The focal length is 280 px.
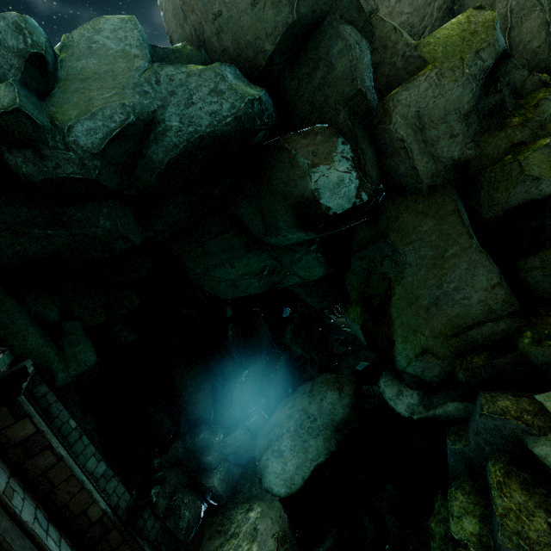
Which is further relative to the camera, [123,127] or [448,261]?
[448,261]

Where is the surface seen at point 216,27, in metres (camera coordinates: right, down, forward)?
(-1.50, -6.28, 6.98)

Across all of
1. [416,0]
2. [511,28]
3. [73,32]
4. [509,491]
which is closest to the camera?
[509,491]

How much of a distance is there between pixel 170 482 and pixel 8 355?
44.4 feet

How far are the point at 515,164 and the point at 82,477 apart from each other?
38.3 ft

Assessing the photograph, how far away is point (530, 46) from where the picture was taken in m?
8.91

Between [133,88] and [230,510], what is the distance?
20.6 metres

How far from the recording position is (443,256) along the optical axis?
7836 mm

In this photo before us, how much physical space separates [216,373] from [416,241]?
1760cm

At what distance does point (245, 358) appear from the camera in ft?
71.5

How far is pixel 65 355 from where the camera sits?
8.73m

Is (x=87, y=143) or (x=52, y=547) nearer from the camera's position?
(x=52, y=547)

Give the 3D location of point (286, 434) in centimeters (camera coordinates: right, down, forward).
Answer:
(47, 696, 1207)

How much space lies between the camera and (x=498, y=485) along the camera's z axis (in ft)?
19.3

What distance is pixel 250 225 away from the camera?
34.8 ft

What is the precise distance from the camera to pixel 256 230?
418 inches

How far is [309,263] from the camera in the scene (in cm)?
1110

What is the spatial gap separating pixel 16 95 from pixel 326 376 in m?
14.4

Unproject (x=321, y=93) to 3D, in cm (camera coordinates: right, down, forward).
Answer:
(127, -503, 761)

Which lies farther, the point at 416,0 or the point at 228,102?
the point at 416,0

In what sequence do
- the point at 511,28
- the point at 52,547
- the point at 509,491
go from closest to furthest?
the point at 52,547 < the point at 509,491 < the point at 511,28

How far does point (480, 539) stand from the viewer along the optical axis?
5.90 m

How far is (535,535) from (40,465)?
8.82 metres
